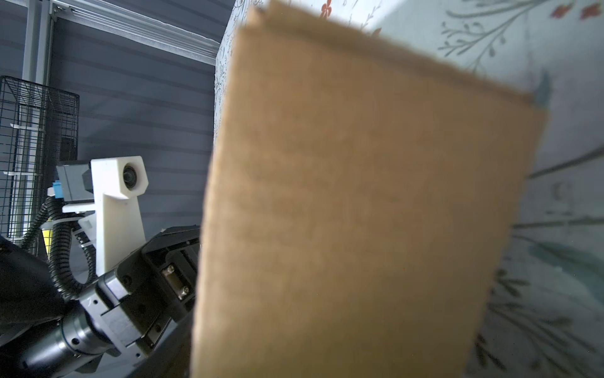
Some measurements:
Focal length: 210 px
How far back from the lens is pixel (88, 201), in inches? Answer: 6.4 inches
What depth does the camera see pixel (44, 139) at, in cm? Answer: 43.8 centimetres
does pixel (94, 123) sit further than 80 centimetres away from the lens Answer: no
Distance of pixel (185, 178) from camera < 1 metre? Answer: yes
